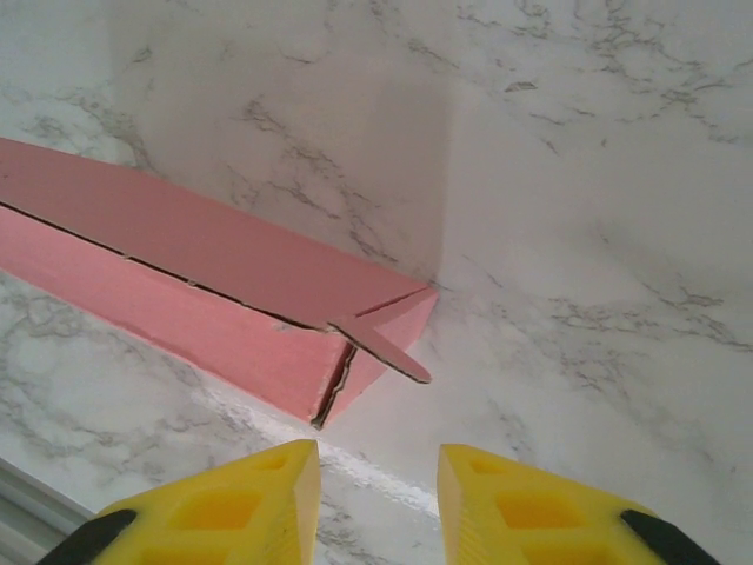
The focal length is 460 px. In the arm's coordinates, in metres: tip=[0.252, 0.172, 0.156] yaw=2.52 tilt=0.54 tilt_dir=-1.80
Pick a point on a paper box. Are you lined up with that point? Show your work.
Paper box: at (291, 318)
Going straight down, the gripper lands at: (446, 376)
Offset right in the image ≈ -0.024 m
Offset up in the image ≈ 0.030 m
Image right, in the arm's axes = (cos(yaw), sin(yaw)) = (cos(2.52), sin(2.52)) = (-0.813, 0.582)
Image up, in the arm's axes = (-sin(yaw), cos(yaw)) = (-0.582, -0.813)
Move = offset right × image right + offset up × image up = -0.024 × (-0.813, 0.582) + 0.030 × (-0.582, -0.813) = (0.002, -0.038) m
Goal = tip + move = (0.252, 0.172) + (0.002, -0.038) = (0.254, 0.134) m
Distance to move = √(0.002² + (-0.038)²) = 0.038 m
Lined up (within 0.02 m)? 0.038 ≥ 0.02, so no
